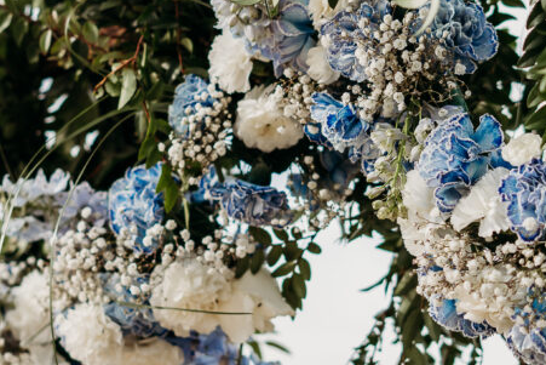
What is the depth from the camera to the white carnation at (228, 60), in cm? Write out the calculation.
Opposite edges: (228, 28), (228, 93)
True span across the view ≈ 7.1 cm
Apparent span = 93 - 28 = 65 px
Focal length ≈ 950 px
Distance from the camera = focal length × true span / apparent span = 950 × 7.1 / 65 = 103.8 cm
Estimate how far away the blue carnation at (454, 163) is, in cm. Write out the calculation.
Opposite edges: (427, 184), (496, 120)
True span across the view ≈ 8.9 cm
Apparent span = √((496 - 427)² + (184 - 120)²) = 94 px
Distance from the camera = focal length × true span / apparent span = 950 × 8.9 / 94 = 89.9 cm
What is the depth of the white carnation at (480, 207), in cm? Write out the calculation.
Opposite edges: (486, 171), (486, 239)
True span across the view ≈ 6.2 cm
Apparent span = 239 - 171 = 68 px
Distance from the camera = focal length × true span / apparent span = 950 × 6.2 / 68 = 86.6 cm
